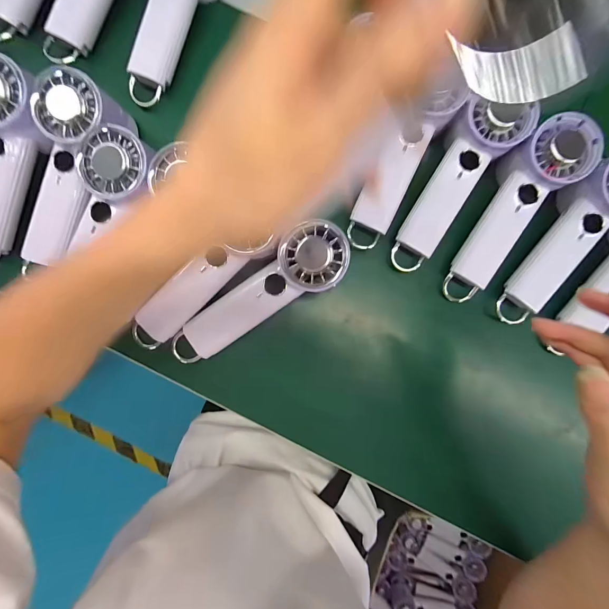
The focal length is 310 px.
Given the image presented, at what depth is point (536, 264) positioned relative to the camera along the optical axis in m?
0.319

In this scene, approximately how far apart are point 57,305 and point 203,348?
0.481ft

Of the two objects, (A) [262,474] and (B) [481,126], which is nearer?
(B) [481,126]

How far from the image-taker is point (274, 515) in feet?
1.002

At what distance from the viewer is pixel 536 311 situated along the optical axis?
1.027ft

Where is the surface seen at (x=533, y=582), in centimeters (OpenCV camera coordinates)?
(21.0, 25.5, 29.0)

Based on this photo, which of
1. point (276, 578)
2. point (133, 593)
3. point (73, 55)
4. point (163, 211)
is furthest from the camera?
point (73, 55)

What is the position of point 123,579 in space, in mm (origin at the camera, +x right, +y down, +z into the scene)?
(-117, 177, 204)

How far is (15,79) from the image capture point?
0.872 feet

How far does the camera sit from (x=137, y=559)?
0.718 feet

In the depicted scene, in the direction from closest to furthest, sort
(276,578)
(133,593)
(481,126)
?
1. (133,593)
2. (276,578)
3. (481,126)

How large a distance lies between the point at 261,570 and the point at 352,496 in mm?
194

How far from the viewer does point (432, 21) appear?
87mm

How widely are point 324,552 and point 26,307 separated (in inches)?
13.16

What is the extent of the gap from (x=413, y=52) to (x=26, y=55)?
1.556 ft

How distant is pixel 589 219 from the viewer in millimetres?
295

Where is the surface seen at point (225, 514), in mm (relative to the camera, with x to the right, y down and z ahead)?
(-69, 183, 275)

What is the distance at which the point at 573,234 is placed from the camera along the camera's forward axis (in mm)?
302

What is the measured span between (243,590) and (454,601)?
1120 millimetres

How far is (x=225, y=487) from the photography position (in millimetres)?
315

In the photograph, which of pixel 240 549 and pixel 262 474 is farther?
pixel 262 474

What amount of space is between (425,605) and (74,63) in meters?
1.503

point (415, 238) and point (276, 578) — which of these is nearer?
point (276, 578)
